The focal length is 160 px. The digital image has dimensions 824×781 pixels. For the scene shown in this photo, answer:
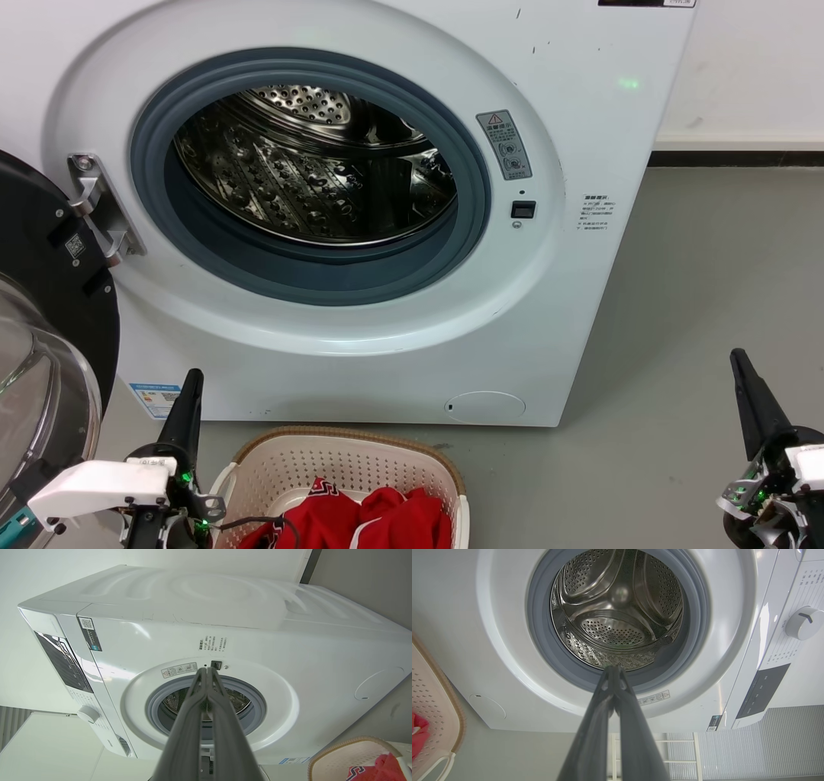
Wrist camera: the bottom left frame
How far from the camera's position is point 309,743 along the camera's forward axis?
545 millimetres

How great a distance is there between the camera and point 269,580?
0.70 metres

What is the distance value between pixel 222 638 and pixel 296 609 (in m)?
0.24

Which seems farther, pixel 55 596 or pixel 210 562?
pixel 210 562

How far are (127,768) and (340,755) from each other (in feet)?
3.81

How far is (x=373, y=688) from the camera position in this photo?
367mm

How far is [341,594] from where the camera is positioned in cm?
57.6

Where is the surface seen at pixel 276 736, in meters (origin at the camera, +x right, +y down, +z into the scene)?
(0.234, 0.243, 0.511)

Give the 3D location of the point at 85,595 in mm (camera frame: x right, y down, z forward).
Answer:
(-240, -133, 313)

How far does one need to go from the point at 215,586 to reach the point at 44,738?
160.6cm

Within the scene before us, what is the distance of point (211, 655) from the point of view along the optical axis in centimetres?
30.1

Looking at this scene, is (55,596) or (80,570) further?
(80,570)

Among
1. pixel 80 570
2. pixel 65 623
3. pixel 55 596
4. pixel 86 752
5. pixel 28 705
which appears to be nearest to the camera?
pixel 65 623

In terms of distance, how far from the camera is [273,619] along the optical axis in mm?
312

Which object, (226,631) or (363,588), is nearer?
(226,631)

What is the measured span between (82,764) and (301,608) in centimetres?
148.0

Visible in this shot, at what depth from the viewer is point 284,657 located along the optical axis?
0.30 m

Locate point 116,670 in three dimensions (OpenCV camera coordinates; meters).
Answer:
(-0.183, 0.017, 0.326)

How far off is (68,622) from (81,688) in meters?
0.18

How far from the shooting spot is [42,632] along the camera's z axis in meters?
0.28

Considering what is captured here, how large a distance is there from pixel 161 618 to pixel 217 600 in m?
0.17

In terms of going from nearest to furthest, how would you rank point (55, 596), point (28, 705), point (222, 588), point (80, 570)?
point (55, 596), point (222, 588), point (80, 570), point (28, 705)

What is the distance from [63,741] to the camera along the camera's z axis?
44.72 inches
